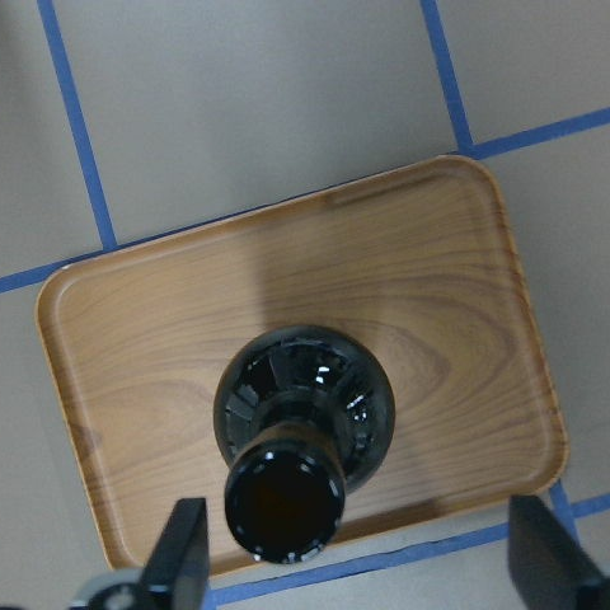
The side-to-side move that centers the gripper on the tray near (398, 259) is 5 cm to the right.
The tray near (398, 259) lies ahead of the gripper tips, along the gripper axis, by 24 cm.
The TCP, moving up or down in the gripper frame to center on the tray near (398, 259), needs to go 6 cm up.
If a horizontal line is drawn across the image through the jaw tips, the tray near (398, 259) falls above it.
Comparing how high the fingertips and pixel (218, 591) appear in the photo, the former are higher.
